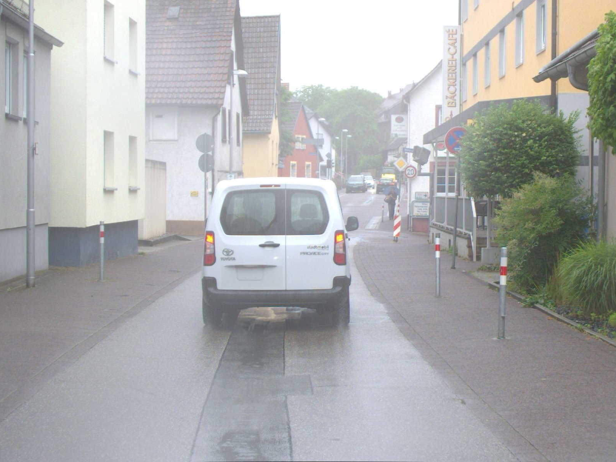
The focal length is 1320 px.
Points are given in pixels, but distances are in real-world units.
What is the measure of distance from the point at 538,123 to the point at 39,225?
9.90 metres

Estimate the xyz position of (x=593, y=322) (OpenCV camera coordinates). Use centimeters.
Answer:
(340, 109, 1574)

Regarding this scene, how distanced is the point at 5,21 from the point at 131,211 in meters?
10.1

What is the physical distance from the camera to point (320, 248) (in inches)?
592

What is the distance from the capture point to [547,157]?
25.2 meters

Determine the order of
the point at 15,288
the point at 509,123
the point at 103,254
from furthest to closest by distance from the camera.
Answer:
the point at 103,254 > the point at 509,123 > the point at 15,288

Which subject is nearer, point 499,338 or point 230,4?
point 499,338

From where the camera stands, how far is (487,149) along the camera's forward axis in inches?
1019

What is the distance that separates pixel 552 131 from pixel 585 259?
9313 millimetres

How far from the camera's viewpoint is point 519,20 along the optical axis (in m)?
34.8

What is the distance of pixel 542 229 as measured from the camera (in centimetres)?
1900

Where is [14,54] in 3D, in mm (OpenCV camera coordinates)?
(-4735, -2825, 21230)

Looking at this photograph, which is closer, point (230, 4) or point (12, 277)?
point (12, 277)

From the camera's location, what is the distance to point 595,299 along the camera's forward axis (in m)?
16.0

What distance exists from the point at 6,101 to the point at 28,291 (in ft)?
9.79

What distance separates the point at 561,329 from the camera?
50.0 feet

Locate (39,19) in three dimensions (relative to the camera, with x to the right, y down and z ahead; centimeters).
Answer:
(-516, -405, 2536)

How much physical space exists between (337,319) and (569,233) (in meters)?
5.20

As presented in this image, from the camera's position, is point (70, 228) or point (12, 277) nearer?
point (12, 277)

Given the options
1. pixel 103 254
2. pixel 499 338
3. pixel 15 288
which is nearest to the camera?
pixel 499 338

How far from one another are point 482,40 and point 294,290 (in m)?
30.2

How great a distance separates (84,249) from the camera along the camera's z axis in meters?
26.7

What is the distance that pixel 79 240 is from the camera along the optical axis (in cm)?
2671
